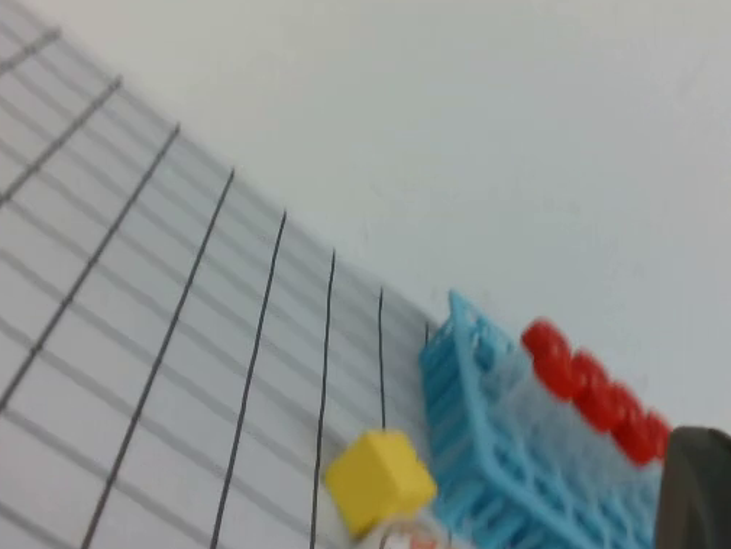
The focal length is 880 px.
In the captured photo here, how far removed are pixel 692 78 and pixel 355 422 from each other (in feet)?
1.105

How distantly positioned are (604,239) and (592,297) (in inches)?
1.99

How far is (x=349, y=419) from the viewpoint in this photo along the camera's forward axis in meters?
0.496

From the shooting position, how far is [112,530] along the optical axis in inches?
12.50

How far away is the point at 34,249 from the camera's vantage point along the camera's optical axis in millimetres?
399

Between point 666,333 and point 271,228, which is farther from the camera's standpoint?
point 666,333

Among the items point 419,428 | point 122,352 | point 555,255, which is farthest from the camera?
point 555,255

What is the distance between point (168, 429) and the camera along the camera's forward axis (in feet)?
1.240

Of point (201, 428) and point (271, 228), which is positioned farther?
point (271, 228)

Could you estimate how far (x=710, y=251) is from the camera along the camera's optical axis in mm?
668

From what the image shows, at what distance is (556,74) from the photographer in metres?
0.602

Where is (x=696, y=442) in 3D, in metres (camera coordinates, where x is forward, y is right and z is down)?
(0.104, 0.039, 0.020)

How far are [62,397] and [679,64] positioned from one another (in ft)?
1.509

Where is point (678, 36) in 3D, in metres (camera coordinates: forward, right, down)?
(0.592, 0.212, -0.161)

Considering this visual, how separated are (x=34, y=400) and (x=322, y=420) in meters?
0.174

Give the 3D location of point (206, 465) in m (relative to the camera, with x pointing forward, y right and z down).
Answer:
(0.379, -0.067, 0.081)

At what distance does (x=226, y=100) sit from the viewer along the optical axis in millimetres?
607

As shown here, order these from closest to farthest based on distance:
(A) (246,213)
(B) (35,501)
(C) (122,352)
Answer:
1. (B) (35,501)
2. (C) (122,352)
3. (A) (246,213)

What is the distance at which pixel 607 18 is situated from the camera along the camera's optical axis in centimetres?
58.5

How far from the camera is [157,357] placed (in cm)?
40.8

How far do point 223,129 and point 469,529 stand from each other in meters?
0.315

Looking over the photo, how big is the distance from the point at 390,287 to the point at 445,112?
0.475ft

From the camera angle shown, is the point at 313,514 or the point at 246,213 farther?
the point at 246,213
